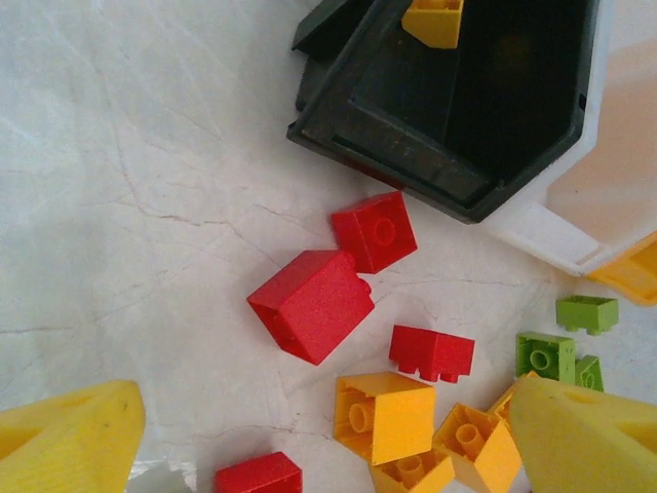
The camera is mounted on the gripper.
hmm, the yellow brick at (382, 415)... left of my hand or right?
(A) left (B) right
B

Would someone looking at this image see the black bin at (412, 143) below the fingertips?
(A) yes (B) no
B

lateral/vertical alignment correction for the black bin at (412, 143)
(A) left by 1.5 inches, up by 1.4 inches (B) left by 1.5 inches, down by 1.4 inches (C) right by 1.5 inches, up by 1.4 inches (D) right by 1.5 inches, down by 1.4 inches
C

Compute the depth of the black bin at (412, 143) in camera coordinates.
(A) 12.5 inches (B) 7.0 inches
B

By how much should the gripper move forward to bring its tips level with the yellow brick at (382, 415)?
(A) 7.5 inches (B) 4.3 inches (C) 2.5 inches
C

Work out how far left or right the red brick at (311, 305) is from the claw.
Left by 0.2 inches.

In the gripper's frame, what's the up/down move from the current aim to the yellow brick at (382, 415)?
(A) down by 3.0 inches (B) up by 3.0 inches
A

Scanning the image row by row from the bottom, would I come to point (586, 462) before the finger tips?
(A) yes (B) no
A

